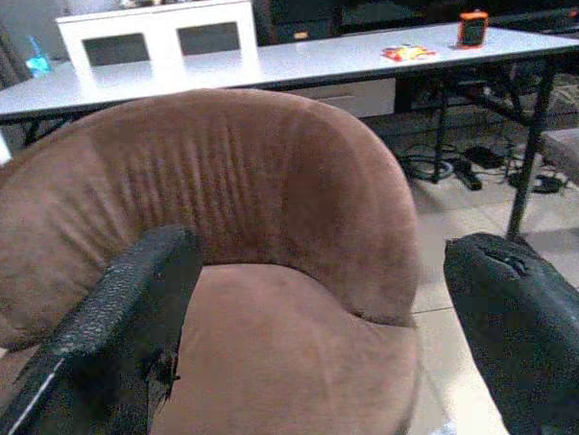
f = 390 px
[request] Distance of the spot at pixel (199, 400) from the lens, in mm? Format: JSON
[reply] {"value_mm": 585}
[request] Determine whether the spot at pixel (358, 412) or the spot at pixel (300, 346) is closer to the camera. Format: JSON
[reply] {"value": "spot at pixel (358, 412)"}
[request] From where this photo was taken, how far away is the spot at pixel (388, 155), in mm? Format: JSON
[reply] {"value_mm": 713}
[request] How far back from the lens is the spot at pixel (236, 71), in mm? Format: JSON
[reply] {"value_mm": 1115}
[request] Check if the spot at pixel (325, 261) is closer to camera than the spot at pixel (545, 326). Format: JSON
[reply] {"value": false}
[request] What's the 3D distance the spot at pixel (199, 400) to the spot at pixel (300, 346), in mm? Format: JSON
[reply] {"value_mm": 182}
